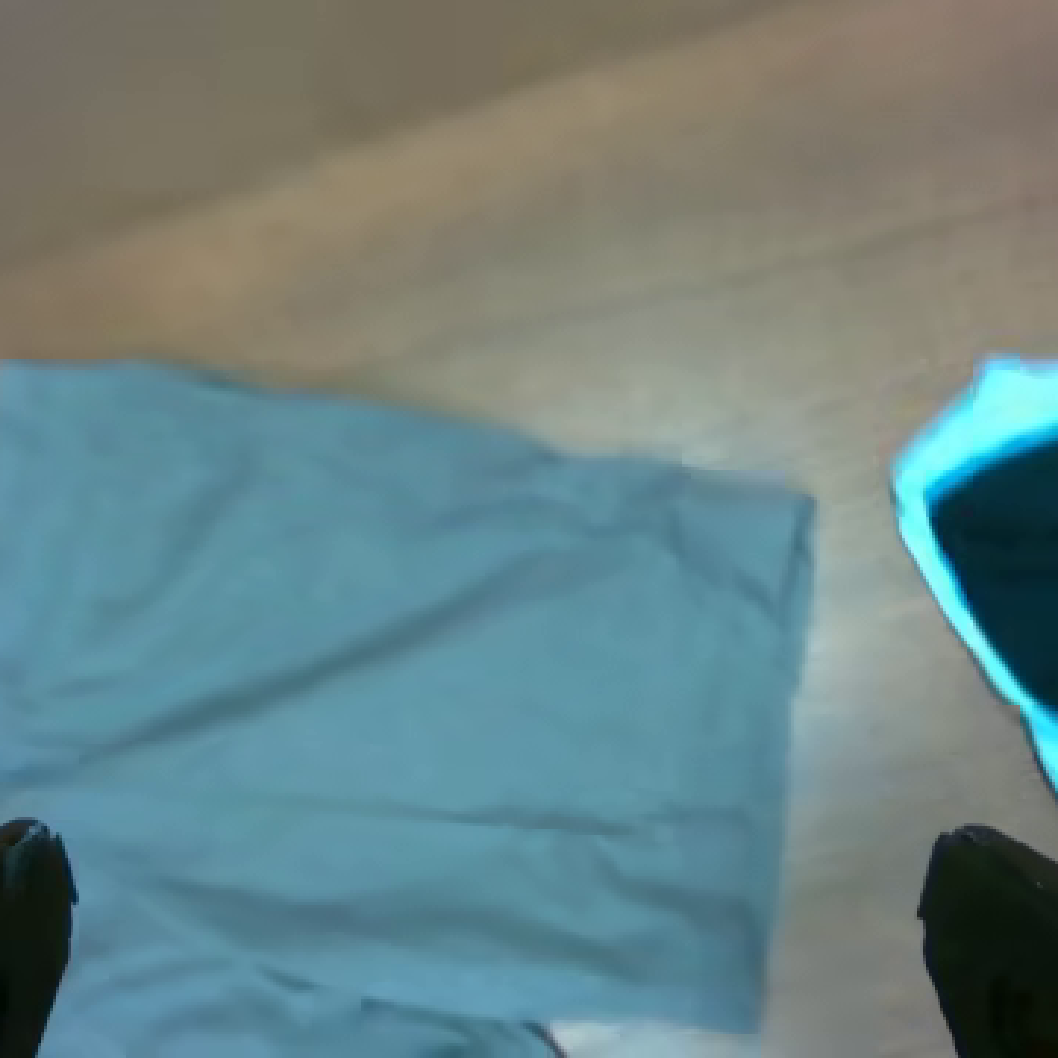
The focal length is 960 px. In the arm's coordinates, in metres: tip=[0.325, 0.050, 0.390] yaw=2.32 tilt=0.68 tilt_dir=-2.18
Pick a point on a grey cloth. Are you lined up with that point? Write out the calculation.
Grey cloth: at (362, 656)
Going straight down, the gripper lands at: (632, 778)
Gap right in the picture ~ -0.147 m
Gap up in the picture ~ 0.064 m
Picture right, in the arm's axes = (cos(yaw), sin(yaw)) = (cos(2.32), sin(2.32)) = (-0.681, 0.732)
Picture up, in the arm's axes = (-sin(yaw), cos(yaw)) = (-0.732, -0.681)
Move = gap right * picture right + gap up * picture up = -0.147 * (-0.681, 0.732) + 0.064 * (-0.732, -0.681) = (0.053, -0.151) m
Goal = tip + move = (0.325, 0.050) + (0.053, -0.151) = (0.378, -0.101) m
Distance to move = sqrt(0.053**2 + (-0.151)**2) = 0.160 m
Lined up (within 0.02 m)? 0.160 >= 0.02, so no
